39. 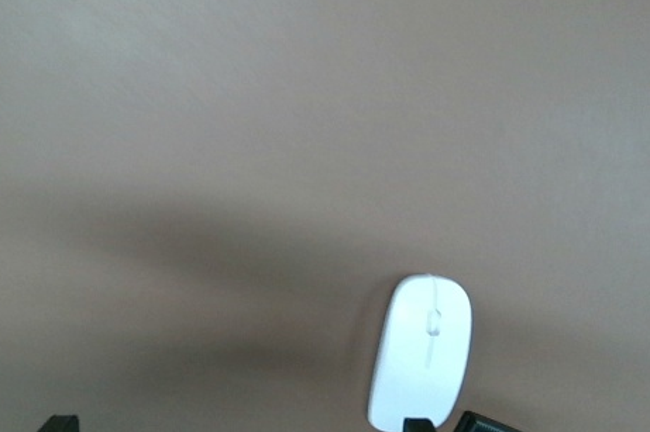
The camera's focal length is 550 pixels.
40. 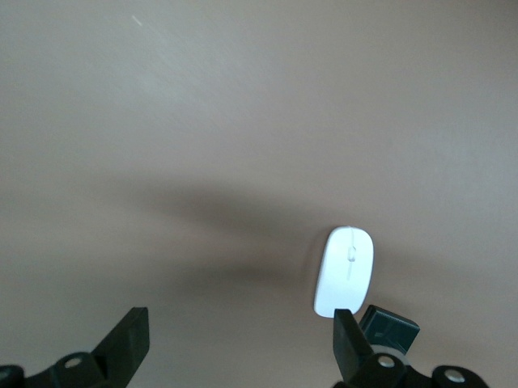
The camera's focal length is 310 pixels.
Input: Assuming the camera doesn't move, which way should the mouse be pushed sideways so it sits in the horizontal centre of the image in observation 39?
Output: left
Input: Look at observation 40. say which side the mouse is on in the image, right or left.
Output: right
